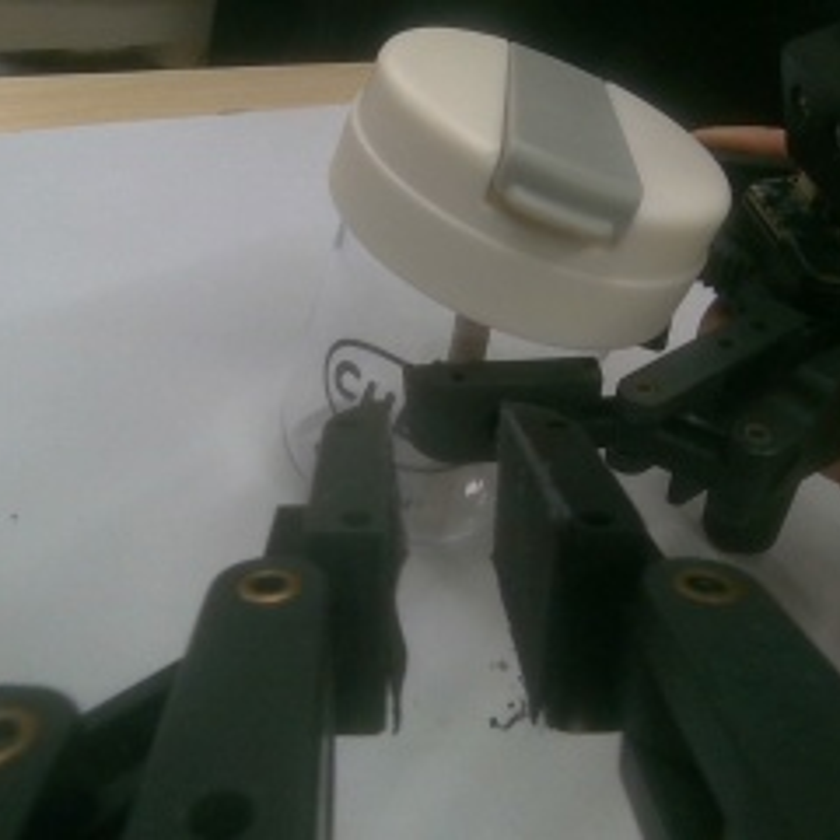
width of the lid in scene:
74 mm
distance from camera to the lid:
128 mm
